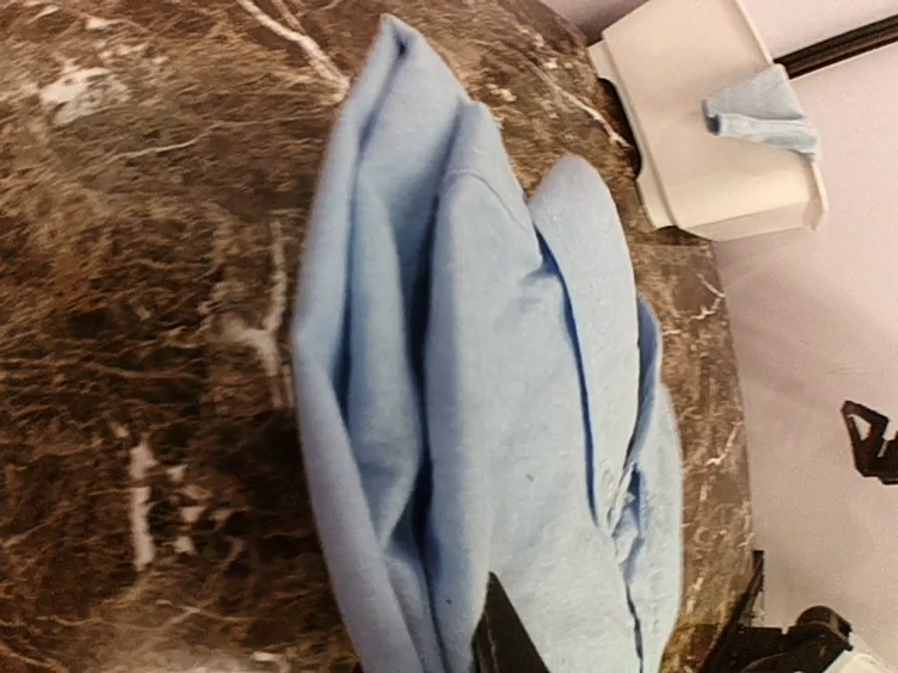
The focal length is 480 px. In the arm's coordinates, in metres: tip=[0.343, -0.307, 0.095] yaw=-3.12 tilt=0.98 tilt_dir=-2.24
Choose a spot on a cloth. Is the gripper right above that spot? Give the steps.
Cloth: pixel (759, 111)
Where the gripper would land: (288, 546)
Offset right in the image ≈ 0.278 m
Offset up in the image ≈ 0.274 m
Image right, in the arm's axes = (cos(yaw), sin(yaw)) = (cos(-3.12), sin(-3.12)) = (-1.000, -0.022)
Image up, in the arm's axes = (-sin(yaw), cos(yaw)) = (0.022, -1.000)
Move = offset right · image right + offset up · image up = 0.278 · (-1.000, -0.022) + 0.274 · (0.022, -1.000) = (-0.272, -0.280) m
Target = tip + move = (0.343, -0.307) + (-0.272, -0.280) = (0.071, -0.587) m
Distance to move = √((-0.272)² + (-0.280)²) = 0.390 m
Lined up (within 0.02 m)? 0.390 ≥ 0.02, so no
